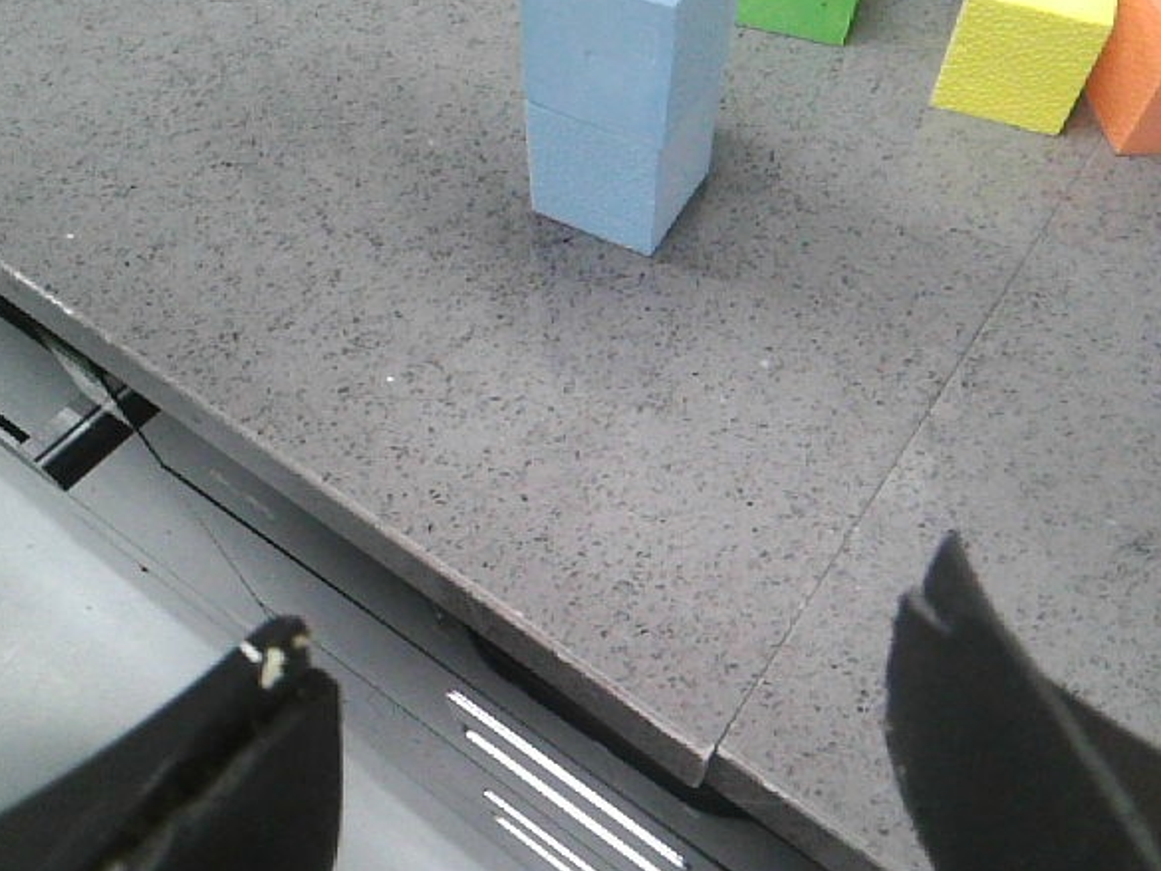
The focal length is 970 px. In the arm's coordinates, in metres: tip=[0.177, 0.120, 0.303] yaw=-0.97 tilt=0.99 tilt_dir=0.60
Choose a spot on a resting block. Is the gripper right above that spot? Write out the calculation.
Resting block: at (1034, 22)
Going straight down, the gripper lands: below the picture
Offset right in the picture ≈ 0.189 m
Offset up in the picture ≈ 0.338 m
Picture right, in the arm's axes = (cos(yaw), sin(yaw)) = (cos(-0.97), sin(-0.97)) = (0.565, -0.825)
Picture up, in the arm's axes = (-sin(yaw), cos(yaw)) = (0.825, 0.565)
Move = offset right × picture right + offset up × picture up = 0.189 × (0.565, -0.825) + 0.338 × (0.825, 0.565) = (0.386, 0.035) m
New position = tip + move = (0.177, 0.120) + (0.386, 0.035) = (0.563, 0.155) m
Length of the move = √(0.386² + 0.035²) = 0.388 m
Lined up (within 0.02 m)? 0.388 ≥ 0.02, so no
